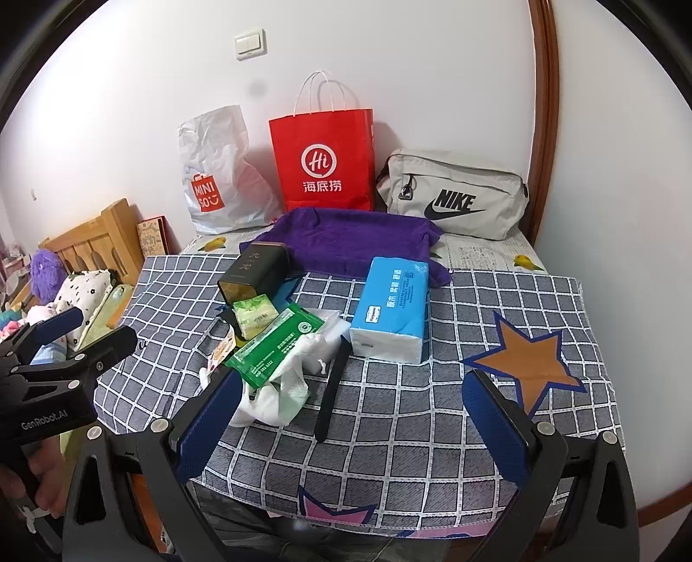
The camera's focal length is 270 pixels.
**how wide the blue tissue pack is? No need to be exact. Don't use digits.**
Three inches.

